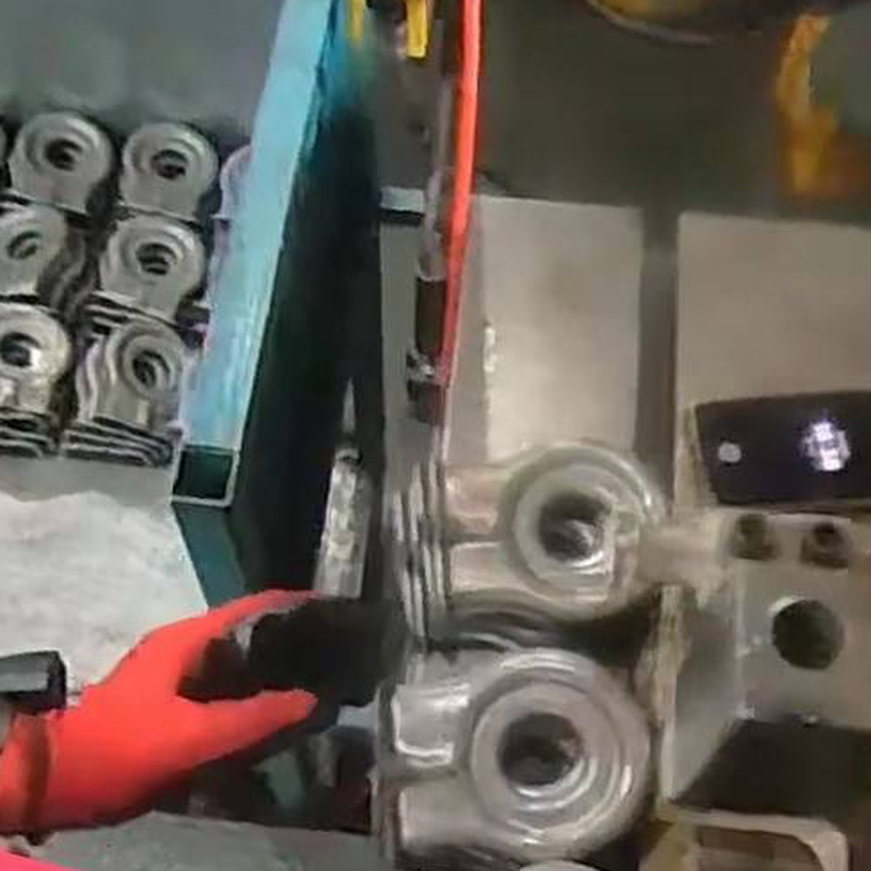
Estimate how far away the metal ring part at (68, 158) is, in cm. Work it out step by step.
Edge pixels: (12, 146), (112, 174)
Actual size ≈ 10.4 cm
Apparent size = √((112 − 12)² + (174 − 146)²) = 104 px
Focal length ≈ 1190 px
Distance = focal length × actual size ÷ apparent size = 1190 × 10.4 ÷ 104 = 119.0 cm
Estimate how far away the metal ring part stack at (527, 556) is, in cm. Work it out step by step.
Edge pixels: (388, 517), (666, 517)
Actual size ≈ 14.5 cm
Apparent size = 666 − 388 = 278 px
Distance = focal length × actual size ÷ apparent size = 1190 × 14.5 ÷ 278 = 62.1 cm
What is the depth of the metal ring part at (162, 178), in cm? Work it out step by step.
Edge pixels: (170, 121), (170, 219)
Actual size ≈ 10.0 cm
Apparent size = 219 − 121 = 98 px
Distance = focal length × actual size ÷ apparent size = 1190 × 10.0 ÷ 98 = 121.4 cm
